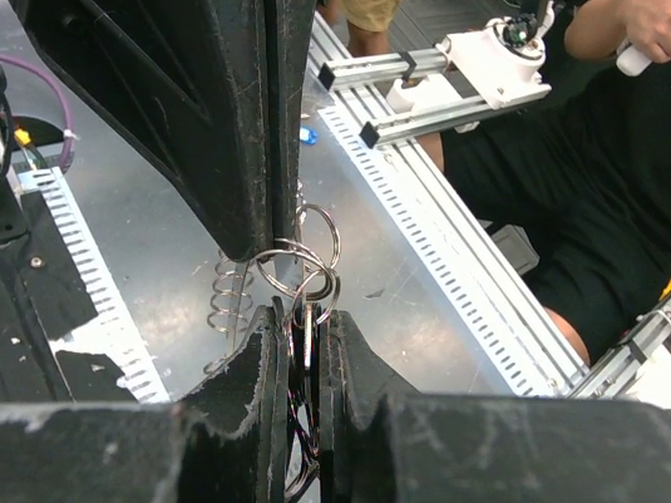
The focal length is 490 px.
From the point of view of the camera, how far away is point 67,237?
0.455 m

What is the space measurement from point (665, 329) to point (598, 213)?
251 mm

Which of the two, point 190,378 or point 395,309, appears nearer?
point 190,378

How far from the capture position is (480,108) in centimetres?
78.1

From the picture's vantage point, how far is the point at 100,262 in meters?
0.455

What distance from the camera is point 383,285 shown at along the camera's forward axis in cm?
56.6

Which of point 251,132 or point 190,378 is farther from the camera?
point 190,378

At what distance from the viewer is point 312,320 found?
0.126 m

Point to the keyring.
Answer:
[306, 255]

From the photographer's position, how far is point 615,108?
0.857m

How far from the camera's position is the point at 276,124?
0.114 metres

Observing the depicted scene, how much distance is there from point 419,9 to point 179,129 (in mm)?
2885

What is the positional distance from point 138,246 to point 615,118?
31.60 inches

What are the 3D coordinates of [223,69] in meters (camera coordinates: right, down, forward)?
(-0.023, -0.038, 0.101)

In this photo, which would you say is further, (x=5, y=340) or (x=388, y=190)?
(x=388, y=190)

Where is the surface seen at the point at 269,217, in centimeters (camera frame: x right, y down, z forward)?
(-1.7, -0.8, 12.3)

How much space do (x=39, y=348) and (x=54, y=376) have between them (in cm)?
2.9

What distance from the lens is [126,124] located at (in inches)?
4.88
